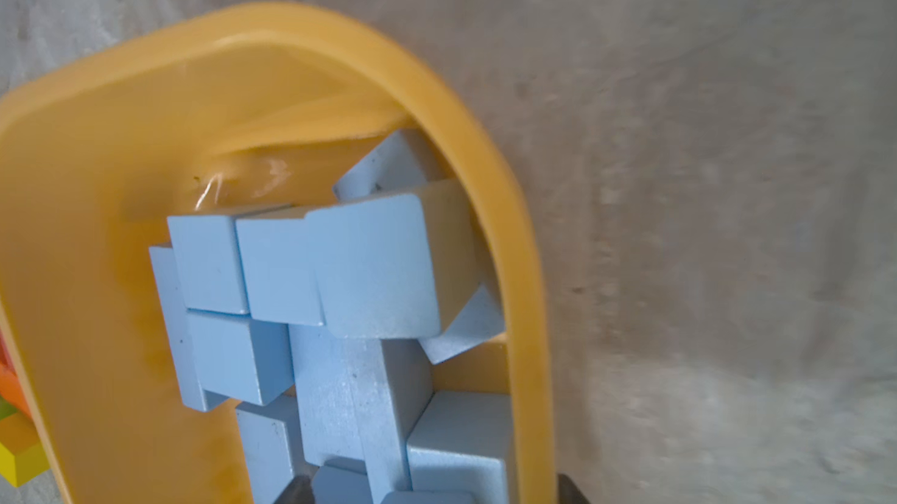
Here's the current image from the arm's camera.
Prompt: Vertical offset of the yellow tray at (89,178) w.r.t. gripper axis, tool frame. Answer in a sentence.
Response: Shift 5 centimetres up to line up.

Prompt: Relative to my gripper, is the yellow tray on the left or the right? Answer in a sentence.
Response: That's left.

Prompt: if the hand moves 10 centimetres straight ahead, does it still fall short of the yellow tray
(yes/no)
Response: No

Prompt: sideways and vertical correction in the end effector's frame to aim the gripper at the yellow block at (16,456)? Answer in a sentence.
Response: The gripper should go 26 centimetres left and 13 centimetres down.

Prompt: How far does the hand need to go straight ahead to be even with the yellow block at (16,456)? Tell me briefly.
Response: Approx. 11 centimetres.

